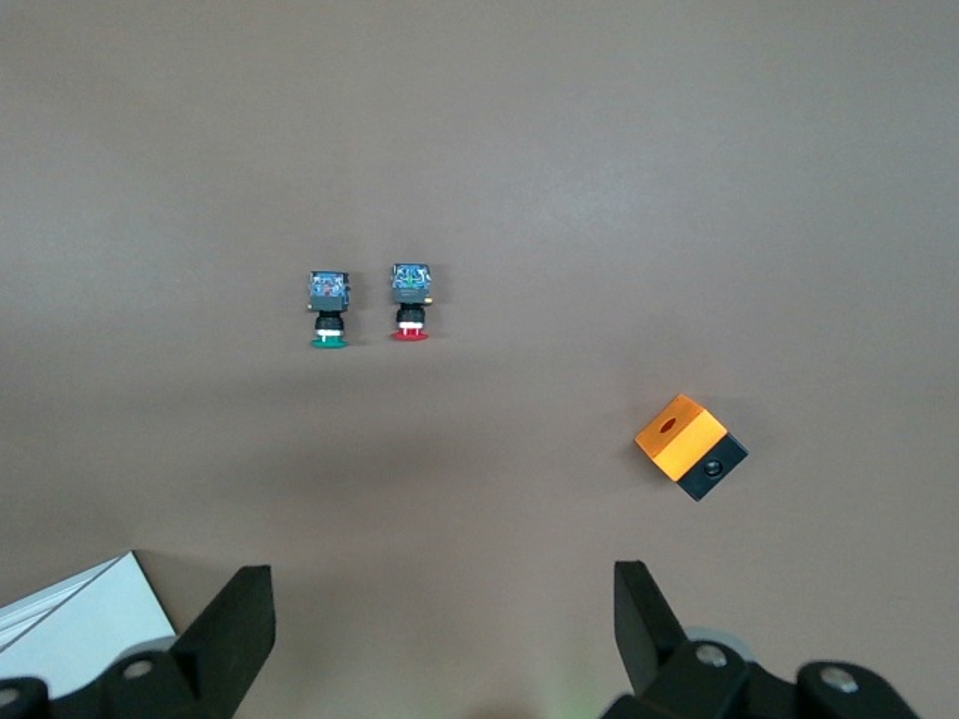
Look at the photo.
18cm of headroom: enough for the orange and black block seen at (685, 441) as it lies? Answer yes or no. yes
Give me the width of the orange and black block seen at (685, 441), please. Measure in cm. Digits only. 9.0
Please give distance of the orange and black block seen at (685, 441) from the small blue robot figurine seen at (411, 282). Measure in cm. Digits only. 31.6
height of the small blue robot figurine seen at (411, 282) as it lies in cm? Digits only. 2.8
